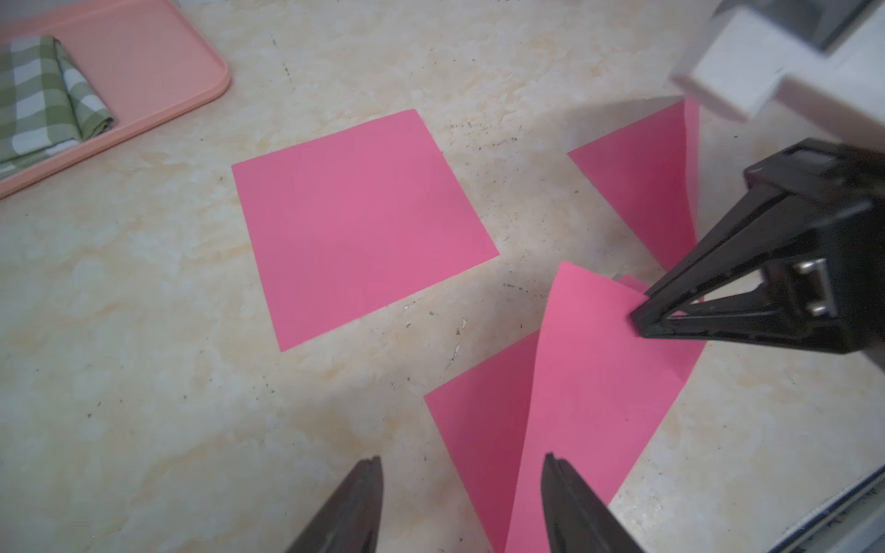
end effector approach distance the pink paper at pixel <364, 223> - 20 centimeters
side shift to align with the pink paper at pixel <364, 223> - 7 centimeters to the left
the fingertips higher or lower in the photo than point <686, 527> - higher
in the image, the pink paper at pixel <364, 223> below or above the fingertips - above
